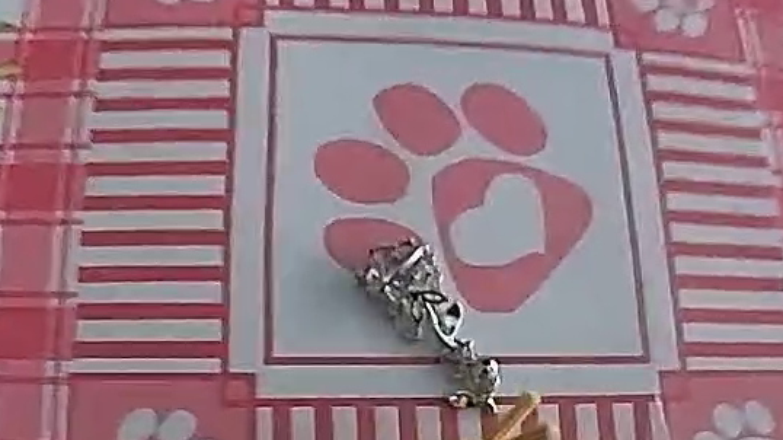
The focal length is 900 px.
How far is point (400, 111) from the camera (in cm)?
15.6
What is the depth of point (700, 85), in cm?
16.5
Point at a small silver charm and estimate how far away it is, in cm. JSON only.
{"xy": [400, 276], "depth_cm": 14.8}
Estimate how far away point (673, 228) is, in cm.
15.6
